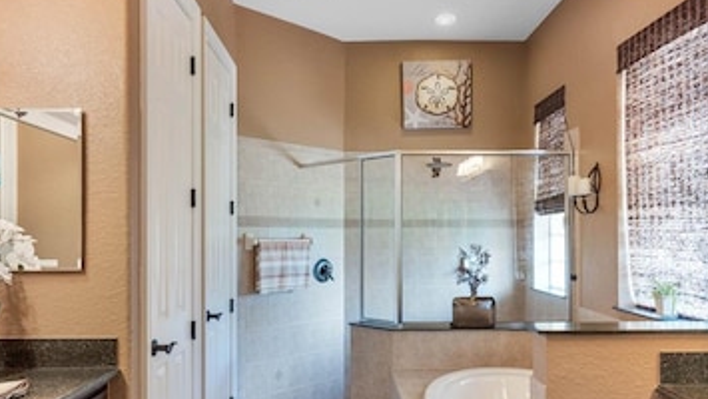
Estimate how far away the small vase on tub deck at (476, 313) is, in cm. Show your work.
Edges: (451, 313), (496, 313)
True size ≈ 29.1 cm
Size in pixels = 496 - 451 = 45 px
Focal length ≈ 540 px
Depth = focal length * true size / size in pixels = 540 * 29.1 / 45 = 349.2 cm
